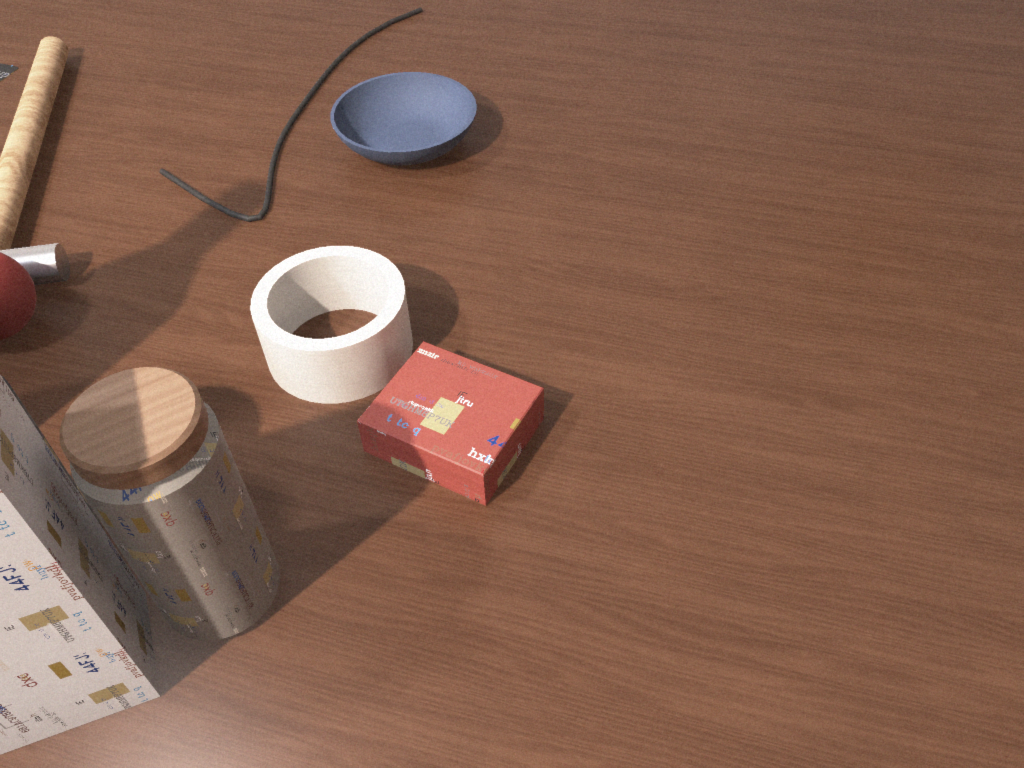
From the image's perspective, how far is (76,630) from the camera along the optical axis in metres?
0.387

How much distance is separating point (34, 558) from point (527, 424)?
271 mm

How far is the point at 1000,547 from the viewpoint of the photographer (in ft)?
1.614

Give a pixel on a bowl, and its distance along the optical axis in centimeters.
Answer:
(404,117), 77.8 centimeters

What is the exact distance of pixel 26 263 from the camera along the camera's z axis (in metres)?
0.635

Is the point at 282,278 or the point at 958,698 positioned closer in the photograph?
the point at 958,698

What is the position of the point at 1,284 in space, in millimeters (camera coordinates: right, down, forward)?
(-328, -64, 585)

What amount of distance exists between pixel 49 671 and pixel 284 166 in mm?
459

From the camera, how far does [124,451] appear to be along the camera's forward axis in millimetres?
363

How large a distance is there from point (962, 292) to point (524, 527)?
1.160ft

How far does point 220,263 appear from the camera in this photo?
0.665m

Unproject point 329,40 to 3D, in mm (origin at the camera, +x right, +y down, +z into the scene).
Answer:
(-176, -332, 880)

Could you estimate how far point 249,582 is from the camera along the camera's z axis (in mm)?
447

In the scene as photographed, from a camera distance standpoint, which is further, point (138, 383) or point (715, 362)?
point (715, 362)

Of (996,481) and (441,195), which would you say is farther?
(441,195)

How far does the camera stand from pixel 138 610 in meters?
0.458

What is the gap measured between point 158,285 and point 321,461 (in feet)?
0.693

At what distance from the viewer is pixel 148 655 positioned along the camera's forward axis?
1.476 feet

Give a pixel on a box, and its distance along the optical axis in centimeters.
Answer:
(452, 421), 52.1 centimeters
